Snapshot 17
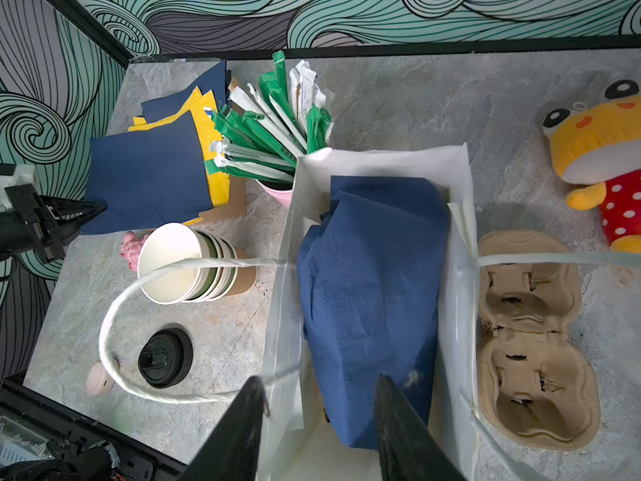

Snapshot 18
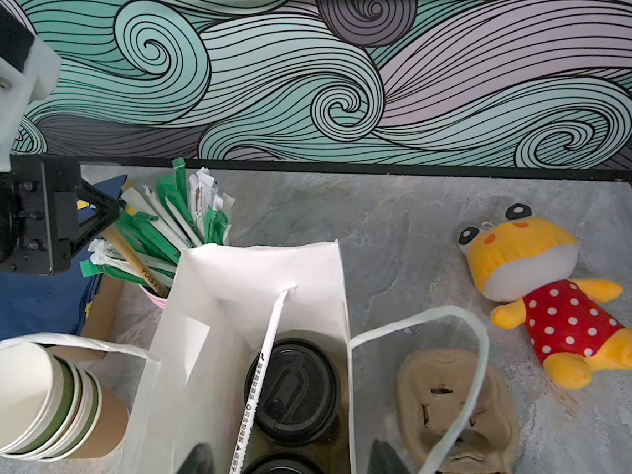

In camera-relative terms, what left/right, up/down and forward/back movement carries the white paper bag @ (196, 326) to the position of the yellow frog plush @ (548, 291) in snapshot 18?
right 14.0 inches, up 0.3 inches, forward 5.8 inches

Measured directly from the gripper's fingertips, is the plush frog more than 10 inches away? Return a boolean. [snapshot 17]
true

